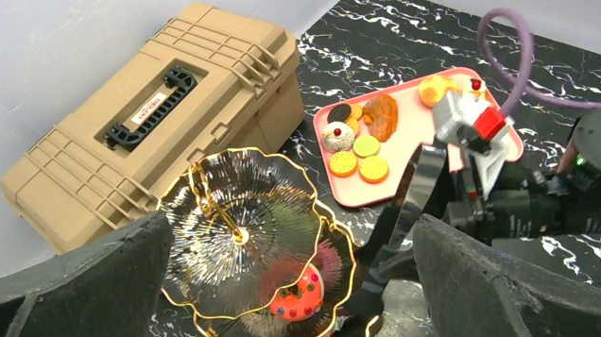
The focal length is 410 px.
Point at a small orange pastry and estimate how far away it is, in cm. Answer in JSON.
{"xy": [344, 160], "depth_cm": 68.9}
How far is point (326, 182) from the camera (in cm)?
68.9
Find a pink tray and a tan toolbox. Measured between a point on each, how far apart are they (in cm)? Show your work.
Pink tray: at (355, 193), depth ≈ 66.1 cm
Tan toolbox: at (202, 97), depth ≈ 55.5 cm
Gap across the image ≈ 26.1 cm
Depth gap = 66.1 - 55.5 = 10.6 cm
Distance = sqrt(gap across the image^2 + depth gap^2) = sqrt(26.1^2 + 10.6^2) = 28.2 cm
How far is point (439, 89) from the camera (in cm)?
69.7
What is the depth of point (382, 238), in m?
0.404
